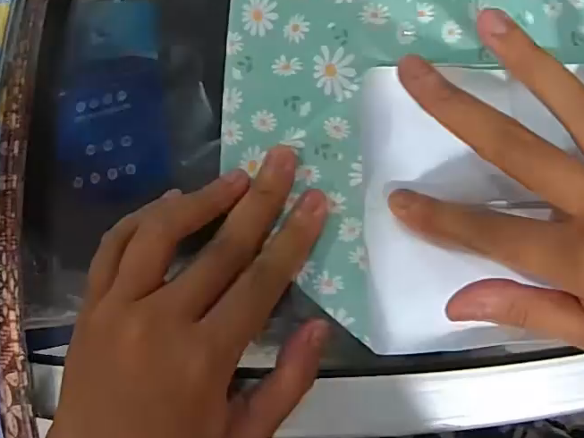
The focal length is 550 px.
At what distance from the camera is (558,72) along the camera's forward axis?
0.515 ft

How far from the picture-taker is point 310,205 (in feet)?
0.707

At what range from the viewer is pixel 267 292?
0.203 m

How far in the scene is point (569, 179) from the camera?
15.9cm

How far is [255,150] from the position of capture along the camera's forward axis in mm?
223

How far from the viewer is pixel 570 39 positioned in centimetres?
21.0

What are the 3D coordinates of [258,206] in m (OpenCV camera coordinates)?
(-0.013, -0.005, 0.209)

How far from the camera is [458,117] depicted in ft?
0.570

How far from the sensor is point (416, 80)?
0.587ft

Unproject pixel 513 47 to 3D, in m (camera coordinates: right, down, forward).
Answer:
(0.070, -0.054, 0.159)

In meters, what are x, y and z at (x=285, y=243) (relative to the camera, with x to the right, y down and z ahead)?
(-0.002, 0.009, 0.208)

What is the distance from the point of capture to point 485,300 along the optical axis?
0.173 m
